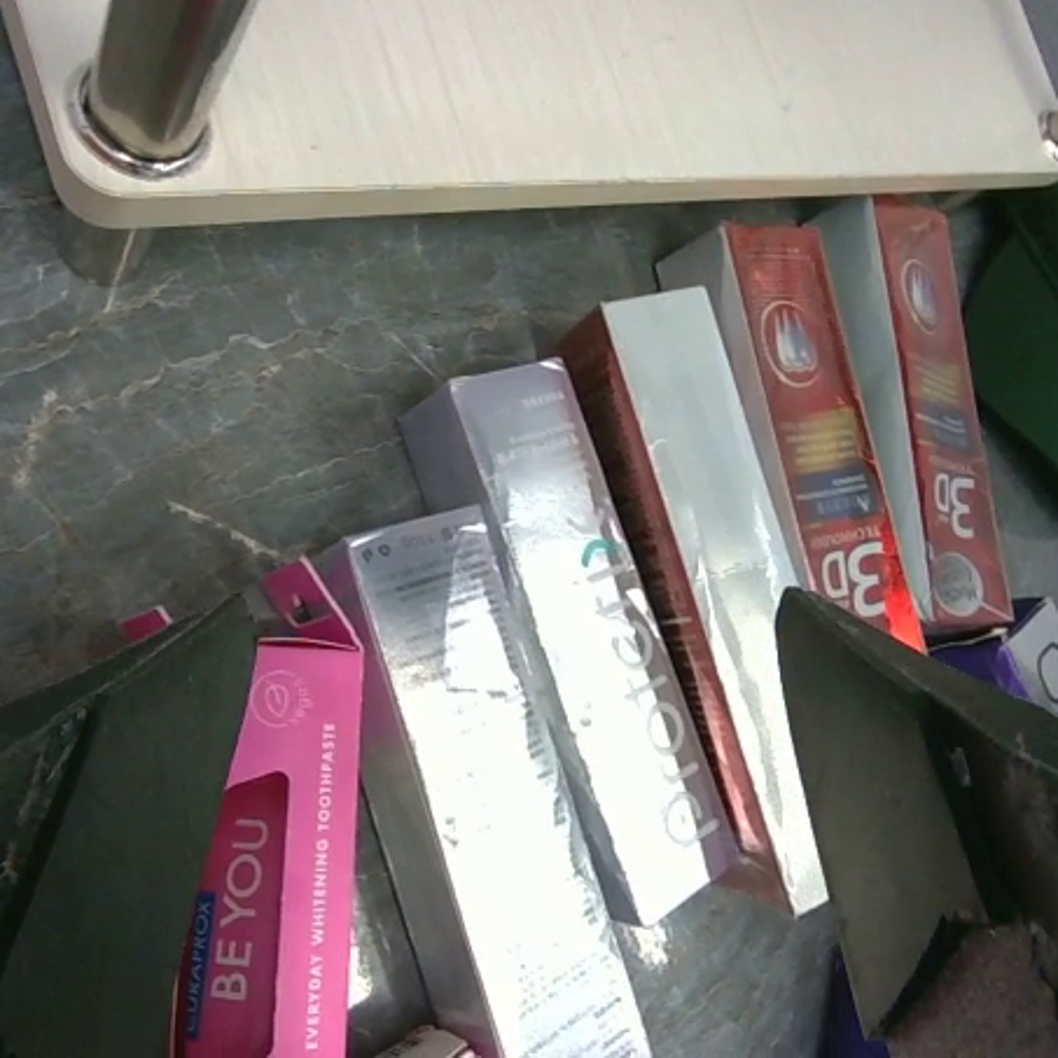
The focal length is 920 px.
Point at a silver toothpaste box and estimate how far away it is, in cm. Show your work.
Pixel: (500, 440)
Edge pixels: (474, 377), (670, 910)
Size in the image = sqrt((670 - 474)^2 + (910 - 377)^2) = 568 px
True size: about 16.7 cm
Distance = focal length * true size / size in the image = 920 * 16.7 / 568 = 27.0 cm
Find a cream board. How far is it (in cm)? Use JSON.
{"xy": [419, 75], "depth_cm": 25.3}
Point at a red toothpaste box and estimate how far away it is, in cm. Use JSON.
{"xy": [886, 246], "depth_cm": 39.8}
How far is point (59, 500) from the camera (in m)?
0.239
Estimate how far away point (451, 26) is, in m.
0.264
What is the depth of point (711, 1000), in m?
0.312
